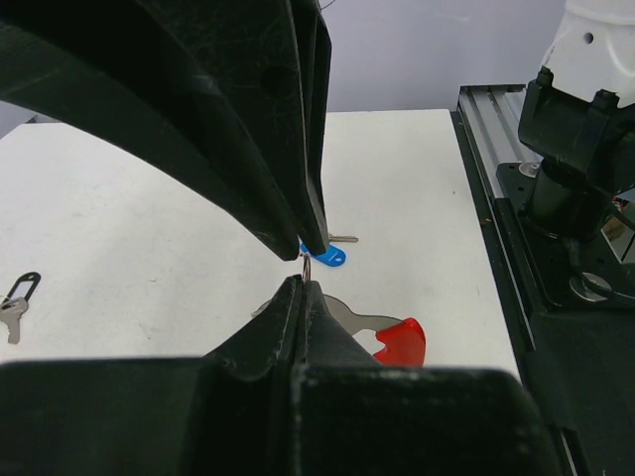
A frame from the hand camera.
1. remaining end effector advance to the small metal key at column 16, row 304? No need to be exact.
Approximately 99 millimetres.
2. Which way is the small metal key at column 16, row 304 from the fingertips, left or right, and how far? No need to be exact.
Left by 278 millimetres.
